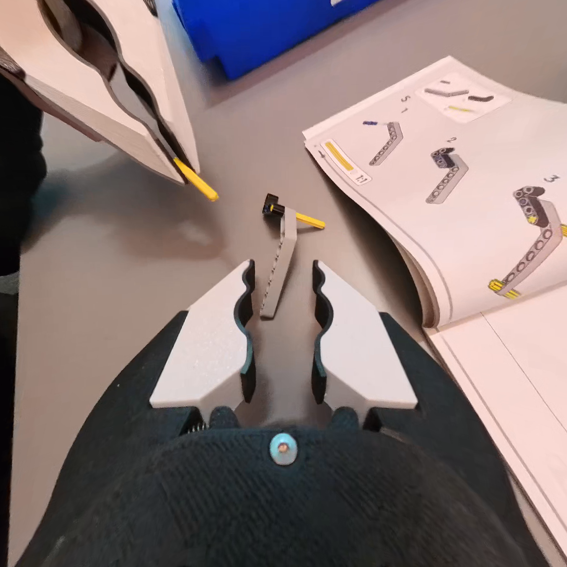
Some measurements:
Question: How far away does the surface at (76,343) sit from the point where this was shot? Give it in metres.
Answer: Around 0.189 m.

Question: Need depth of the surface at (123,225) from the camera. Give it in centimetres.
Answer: About 21.6 cm.

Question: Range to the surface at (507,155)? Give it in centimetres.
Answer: Maybe 12.7 cm.

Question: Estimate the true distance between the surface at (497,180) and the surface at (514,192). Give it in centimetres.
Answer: Somewhere around 1.1 cm.

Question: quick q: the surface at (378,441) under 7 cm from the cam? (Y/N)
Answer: Y

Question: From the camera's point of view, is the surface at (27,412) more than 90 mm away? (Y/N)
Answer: Y

